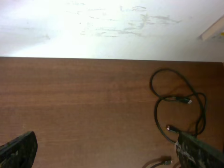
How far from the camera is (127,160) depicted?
0.40 metres

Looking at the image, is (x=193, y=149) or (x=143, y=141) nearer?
(x=193, y=149)

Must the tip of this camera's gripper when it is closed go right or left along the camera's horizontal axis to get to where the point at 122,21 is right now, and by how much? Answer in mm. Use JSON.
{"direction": "right", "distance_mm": 27}

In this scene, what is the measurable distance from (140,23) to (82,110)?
272 mm

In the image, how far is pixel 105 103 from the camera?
446 mm

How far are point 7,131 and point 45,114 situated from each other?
0.10m

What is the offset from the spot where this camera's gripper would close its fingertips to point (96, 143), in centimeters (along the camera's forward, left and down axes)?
(30.5, 4.0, 12.3)

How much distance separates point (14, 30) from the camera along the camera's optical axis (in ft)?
1.11

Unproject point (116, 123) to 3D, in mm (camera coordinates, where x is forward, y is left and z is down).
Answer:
(432, -14, 112)

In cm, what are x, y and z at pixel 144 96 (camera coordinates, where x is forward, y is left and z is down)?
(48.6, -10.4, 3.8)

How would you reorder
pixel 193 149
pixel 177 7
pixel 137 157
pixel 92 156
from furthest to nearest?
1. pixel 137 157
2. pixel 92 156
3. pixel 177 7
4. pixel 193 149

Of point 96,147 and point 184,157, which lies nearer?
point 184,157

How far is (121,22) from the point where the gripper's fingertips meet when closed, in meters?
0.31

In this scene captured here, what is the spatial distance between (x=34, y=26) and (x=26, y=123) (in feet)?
0.79

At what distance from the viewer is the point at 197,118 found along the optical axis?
1.635 ft

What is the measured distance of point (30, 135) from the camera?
0.09 metres

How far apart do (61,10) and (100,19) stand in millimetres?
85

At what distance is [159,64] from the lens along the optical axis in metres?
0.55

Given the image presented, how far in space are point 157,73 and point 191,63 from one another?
16.3cm

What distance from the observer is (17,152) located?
73 millimetres

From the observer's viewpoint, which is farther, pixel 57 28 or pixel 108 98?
pixel 108 98

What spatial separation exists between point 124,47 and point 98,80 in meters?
0.13

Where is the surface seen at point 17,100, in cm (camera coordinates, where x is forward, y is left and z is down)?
(39.4, 25.1, 4.3)

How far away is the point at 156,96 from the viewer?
495mm

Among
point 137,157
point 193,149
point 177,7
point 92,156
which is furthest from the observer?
point 137,157

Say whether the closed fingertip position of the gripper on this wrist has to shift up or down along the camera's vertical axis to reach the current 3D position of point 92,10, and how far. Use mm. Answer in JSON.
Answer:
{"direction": "up", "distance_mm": 187}

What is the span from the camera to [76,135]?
1.299 ft
